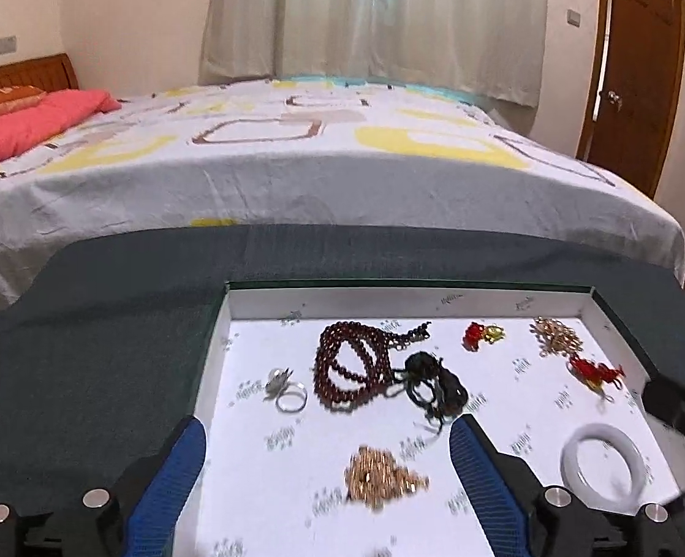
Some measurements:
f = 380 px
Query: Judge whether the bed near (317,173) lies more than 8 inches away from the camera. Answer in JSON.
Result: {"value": true}
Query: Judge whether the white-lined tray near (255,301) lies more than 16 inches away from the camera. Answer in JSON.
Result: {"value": false}
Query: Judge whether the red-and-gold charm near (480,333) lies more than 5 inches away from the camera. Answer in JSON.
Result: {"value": true}
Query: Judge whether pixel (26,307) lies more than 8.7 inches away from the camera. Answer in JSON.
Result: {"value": true}
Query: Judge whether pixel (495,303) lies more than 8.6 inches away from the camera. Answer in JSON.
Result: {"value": true}
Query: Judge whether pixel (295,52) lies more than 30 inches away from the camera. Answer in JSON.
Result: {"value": true}
